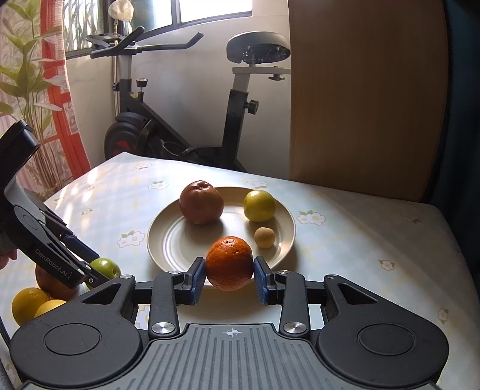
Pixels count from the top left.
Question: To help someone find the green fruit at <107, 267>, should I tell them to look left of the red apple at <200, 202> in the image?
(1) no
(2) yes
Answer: (2) yes

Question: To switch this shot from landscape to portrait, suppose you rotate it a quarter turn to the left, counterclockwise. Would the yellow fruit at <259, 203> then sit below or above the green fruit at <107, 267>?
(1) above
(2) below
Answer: (1) above

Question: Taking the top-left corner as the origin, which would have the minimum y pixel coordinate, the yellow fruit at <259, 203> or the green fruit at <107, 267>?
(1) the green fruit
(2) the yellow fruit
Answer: (2) the yellow fruit

